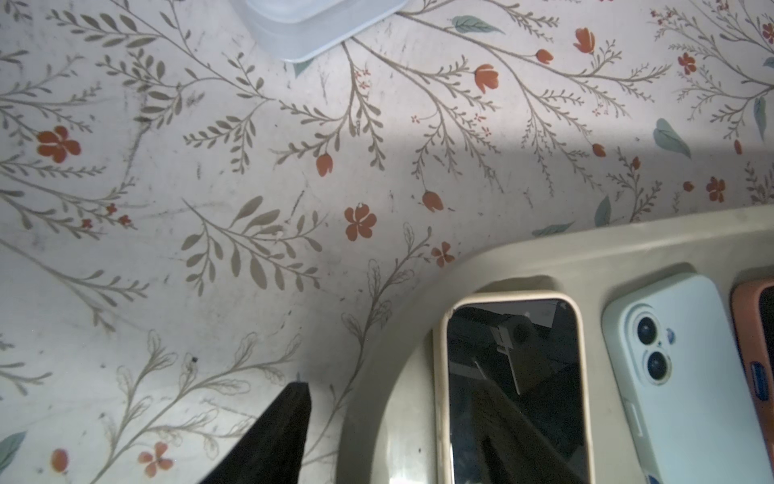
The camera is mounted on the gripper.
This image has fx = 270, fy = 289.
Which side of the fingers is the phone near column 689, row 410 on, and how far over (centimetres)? right 17.1 centimetres
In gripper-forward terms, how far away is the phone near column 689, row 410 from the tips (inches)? 1.3 inches
